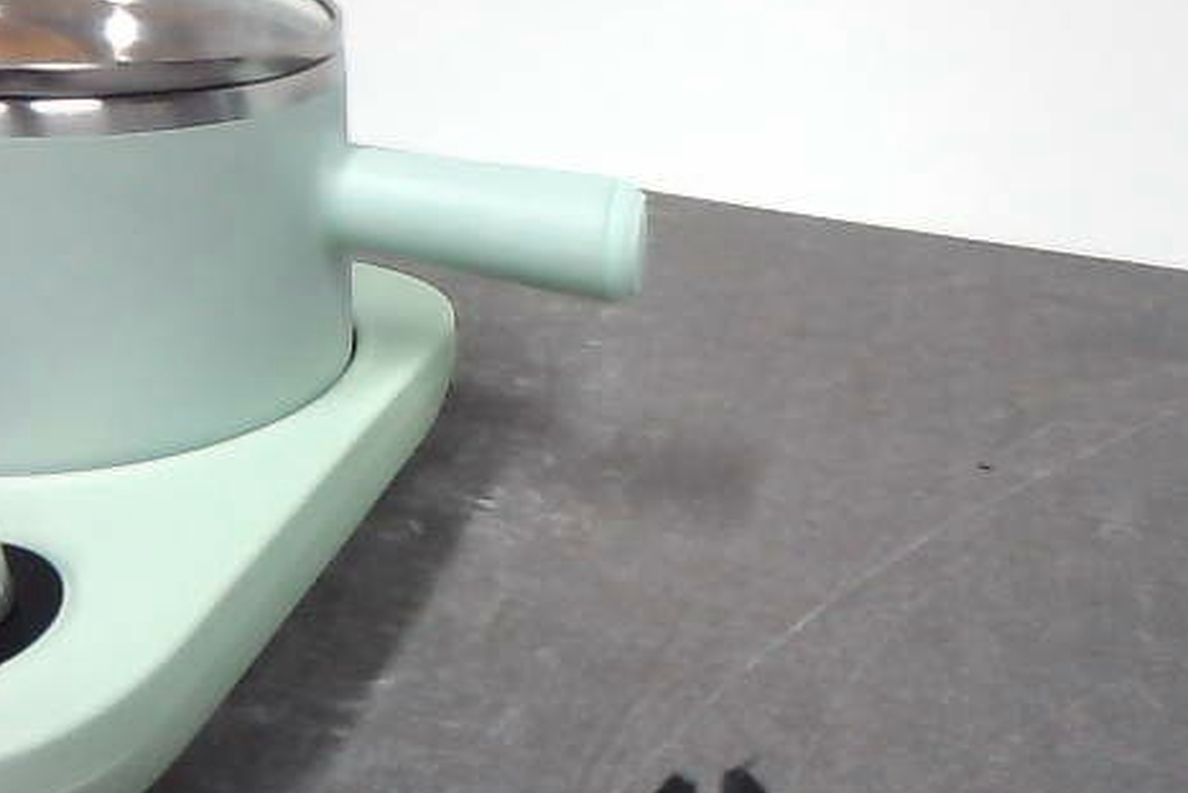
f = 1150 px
length estimate for the pot handle at pixel [539, 228]:
81 millimetres
the pot handle at pixel [539, 228] grip opening:
27 millimetres
the mint-green small steamer at pixel [131, 348] observed depth:
268 millimetres
